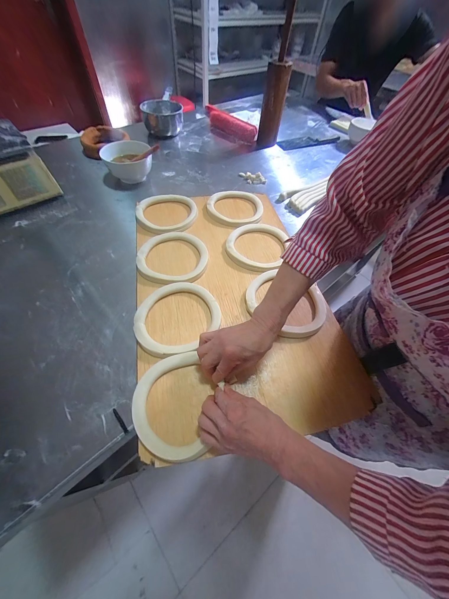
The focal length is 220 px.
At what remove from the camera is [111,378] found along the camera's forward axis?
1.244 ft

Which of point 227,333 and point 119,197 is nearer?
point 227,333

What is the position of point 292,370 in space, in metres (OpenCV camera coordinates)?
(0.122, 0.127, 0.396)

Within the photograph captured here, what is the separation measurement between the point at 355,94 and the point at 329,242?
4.362 ft

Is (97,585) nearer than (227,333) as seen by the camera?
No

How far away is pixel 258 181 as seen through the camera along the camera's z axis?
0.76m

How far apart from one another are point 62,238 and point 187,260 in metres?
0.33

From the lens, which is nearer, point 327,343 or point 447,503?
point 447,503

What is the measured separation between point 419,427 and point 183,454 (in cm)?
35.7

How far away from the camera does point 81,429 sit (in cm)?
33.9

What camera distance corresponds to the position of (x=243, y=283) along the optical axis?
1.644 feet

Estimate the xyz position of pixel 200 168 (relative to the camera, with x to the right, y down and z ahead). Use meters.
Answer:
(-0.085, -0.469, 0.795)

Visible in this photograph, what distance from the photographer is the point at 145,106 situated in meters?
0.91

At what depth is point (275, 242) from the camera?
0.59 metres

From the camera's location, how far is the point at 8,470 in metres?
0.31

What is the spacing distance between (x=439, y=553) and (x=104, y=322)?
0.51 metres

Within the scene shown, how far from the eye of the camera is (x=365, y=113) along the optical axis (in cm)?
109.4

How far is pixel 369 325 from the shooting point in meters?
0.39

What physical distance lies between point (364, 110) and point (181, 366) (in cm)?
147.9

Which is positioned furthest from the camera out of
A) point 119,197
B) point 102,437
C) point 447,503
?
point 119,197

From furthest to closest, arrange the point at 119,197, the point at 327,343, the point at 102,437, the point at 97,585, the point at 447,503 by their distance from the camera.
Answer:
1. the point at 97,585
2. the point at 119,197
3. the point at 327,343
4. the point at 102,437
5. the point at 447,503

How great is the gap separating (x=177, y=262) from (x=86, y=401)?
1.080ft

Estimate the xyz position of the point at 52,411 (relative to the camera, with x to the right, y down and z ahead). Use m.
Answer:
(-0.273, 0.178, 0.351)
